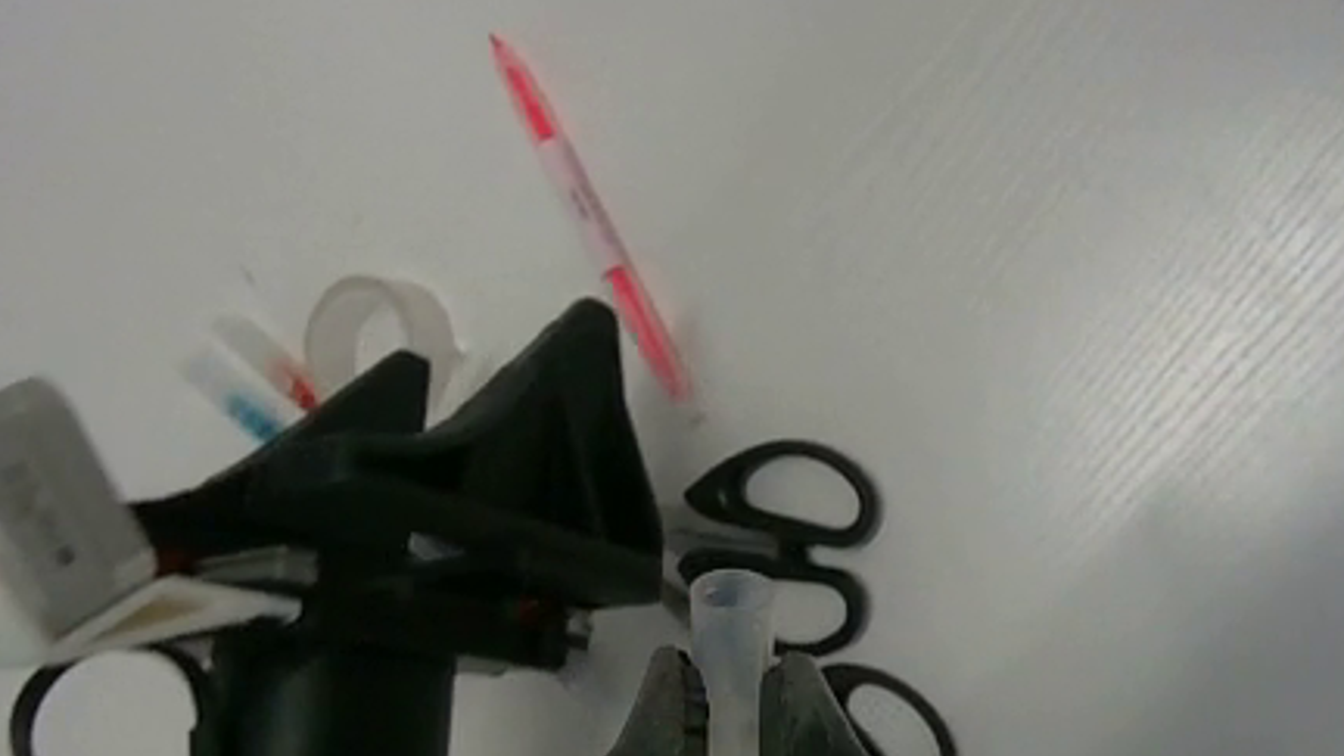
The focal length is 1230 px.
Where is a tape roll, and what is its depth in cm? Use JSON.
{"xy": [368, 318], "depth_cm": 43.0}
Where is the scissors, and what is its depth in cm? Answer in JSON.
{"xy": [770, 542], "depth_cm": 36.5}
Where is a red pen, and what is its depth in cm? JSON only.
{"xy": [561, 163], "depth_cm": 39.1}
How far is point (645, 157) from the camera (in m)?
0.38
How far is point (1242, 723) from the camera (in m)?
0.32
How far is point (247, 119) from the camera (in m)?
0.45
